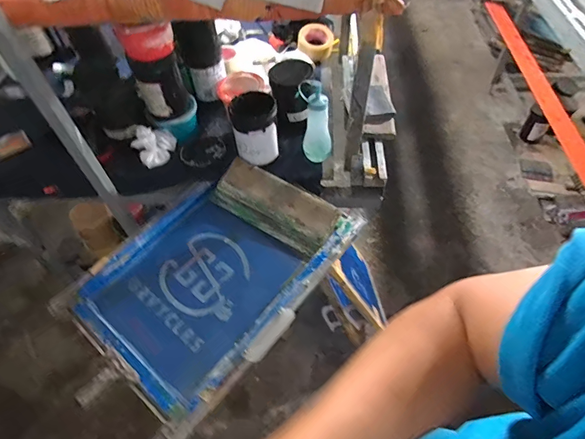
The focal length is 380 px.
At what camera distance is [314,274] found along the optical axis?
2.600 feet

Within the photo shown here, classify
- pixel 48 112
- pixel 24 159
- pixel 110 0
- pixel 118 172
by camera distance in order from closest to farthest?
pixel 110 0, pixel 48 112, pixel 118 172, pixel 24 159

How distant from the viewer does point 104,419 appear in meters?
1.322

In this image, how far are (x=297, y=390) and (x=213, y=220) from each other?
821 mm

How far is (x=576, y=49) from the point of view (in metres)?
1.222

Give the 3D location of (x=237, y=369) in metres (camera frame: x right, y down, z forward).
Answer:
(-0.101, 0.276, 0.701)

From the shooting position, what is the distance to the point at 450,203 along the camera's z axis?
6.221 ft

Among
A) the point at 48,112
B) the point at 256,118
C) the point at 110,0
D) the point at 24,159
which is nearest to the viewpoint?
the point at 110,0

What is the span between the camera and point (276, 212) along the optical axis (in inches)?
34.49

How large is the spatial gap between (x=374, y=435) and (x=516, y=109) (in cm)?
255.5

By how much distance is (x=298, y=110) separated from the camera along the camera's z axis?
0.952m

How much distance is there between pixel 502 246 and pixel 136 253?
5.091 feet

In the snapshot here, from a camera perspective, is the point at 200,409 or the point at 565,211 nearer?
the point at 200,409

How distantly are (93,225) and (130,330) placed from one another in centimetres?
82.0

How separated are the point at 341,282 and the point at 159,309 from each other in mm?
559

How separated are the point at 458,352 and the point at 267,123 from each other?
0.683m

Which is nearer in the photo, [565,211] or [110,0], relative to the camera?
[110,0]

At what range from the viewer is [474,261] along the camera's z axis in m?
1.689

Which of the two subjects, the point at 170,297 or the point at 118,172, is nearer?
the point at 170,297

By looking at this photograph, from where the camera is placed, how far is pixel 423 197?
6.401ft

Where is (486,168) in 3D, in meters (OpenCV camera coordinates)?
(1.037, -0.275, 2.021)

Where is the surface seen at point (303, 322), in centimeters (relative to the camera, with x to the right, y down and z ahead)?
(4.4, 40.0, 147.5)

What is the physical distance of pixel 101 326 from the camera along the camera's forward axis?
76.4 cm
